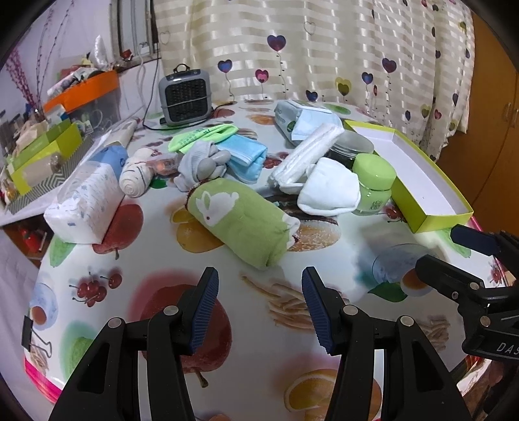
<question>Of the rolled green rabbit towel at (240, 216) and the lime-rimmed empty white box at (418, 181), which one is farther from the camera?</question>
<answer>The lime-rimmed empty white box.</answer>
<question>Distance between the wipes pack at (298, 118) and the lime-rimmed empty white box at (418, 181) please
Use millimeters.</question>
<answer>Around 246mm.</answer>
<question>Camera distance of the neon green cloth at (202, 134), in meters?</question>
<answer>Around 0.227m.</answer>
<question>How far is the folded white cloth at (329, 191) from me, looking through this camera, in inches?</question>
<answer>Around 7.3in.</answer>
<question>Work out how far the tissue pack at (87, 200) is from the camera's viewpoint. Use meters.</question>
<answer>Around 0.164m.</answer>
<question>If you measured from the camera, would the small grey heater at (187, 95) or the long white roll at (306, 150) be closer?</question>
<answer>The long white roll.</answer>
